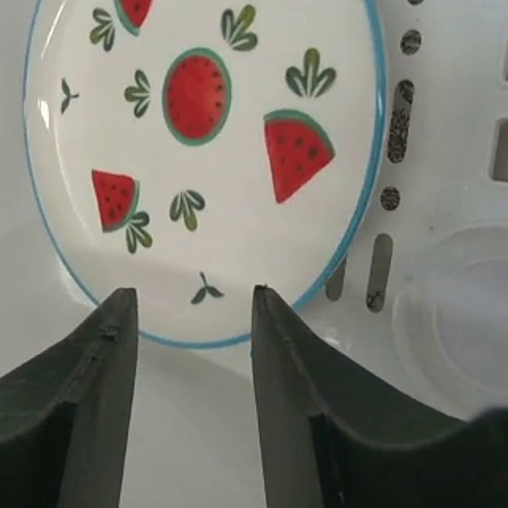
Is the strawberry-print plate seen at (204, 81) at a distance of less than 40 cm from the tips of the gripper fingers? Yes.
